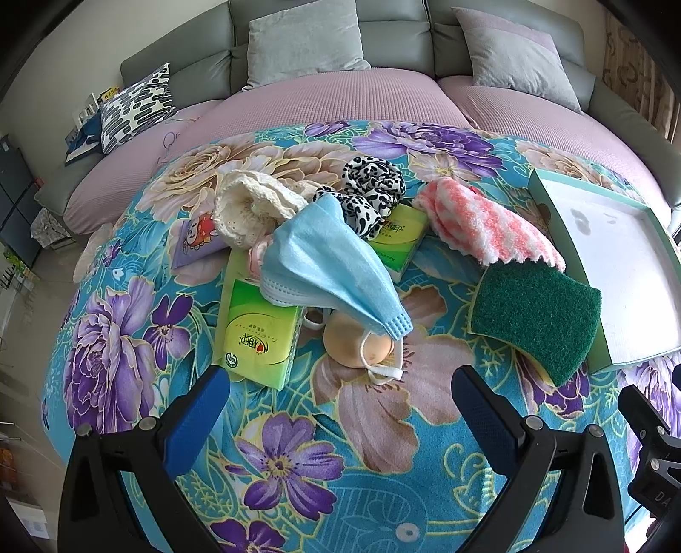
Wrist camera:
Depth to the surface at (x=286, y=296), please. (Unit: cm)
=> About 14.1 cm.
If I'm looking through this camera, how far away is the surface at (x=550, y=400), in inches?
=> It's roughly 5.3 in from the lens.
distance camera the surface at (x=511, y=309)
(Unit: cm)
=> The camera is 14.1 cm from the surface at (x=511, y=309).
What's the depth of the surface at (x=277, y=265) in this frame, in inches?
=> It's about 4.9 in away.
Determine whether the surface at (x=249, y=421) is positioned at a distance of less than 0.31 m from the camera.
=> yes
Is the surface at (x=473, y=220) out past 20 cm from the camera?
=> no
